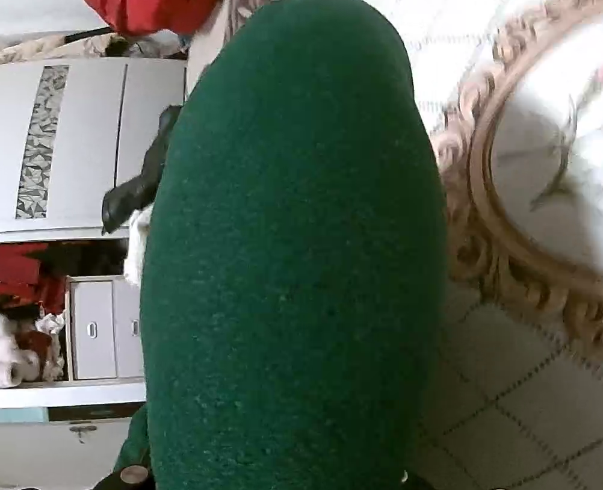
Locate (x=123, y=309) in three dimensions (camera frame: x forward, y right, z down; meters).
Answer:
(1.505, -0.782, 0.270)

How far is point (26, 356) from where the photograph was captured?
4.385 feet

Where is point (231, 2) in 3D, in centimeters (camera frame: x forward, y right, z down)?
(84.8, -16.4, -66.6)

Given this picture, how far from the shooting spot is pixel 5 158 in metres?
1.295

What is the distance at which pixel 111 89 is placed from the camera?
1.597m

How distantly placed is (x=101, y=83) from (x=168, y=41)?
49.3 cm

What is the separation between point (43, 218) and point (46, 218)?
0.016 metres

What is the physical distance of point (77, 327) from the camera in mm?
1388

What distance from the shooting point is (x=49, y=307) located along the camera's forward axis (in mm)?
1413

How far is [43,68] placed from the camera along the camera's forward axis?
1.399 meters

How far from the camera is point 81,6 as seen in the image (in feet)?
4.588

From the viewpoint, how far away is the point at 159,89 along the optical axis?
1.743 m

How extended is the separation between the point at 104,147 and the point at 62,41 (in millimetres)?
697

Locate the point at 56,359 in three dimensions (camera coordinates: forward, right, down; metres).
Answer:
(1.389, -1.119, 0.494)

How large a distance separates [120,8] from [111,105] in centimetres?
79.6

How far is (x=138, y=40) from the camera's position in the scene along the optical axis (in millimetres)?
1731

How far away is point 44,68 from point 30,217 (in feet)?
2.596

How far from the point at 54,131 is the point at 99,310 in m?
0.883
